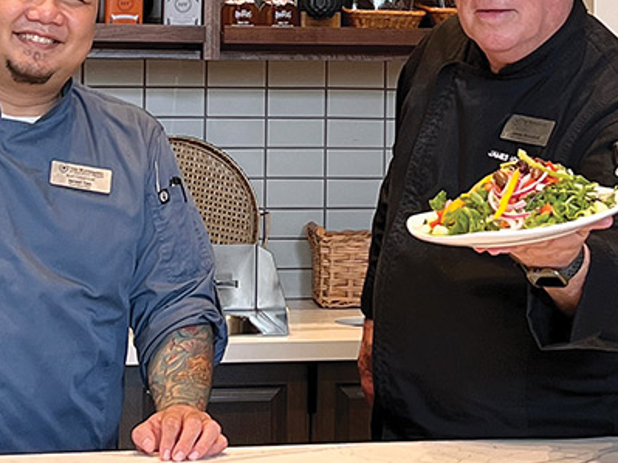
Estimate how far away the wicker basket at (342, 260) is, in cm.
333.2
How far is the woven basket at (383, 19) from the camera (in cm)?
320.1
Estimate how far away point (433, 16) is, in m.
3.227
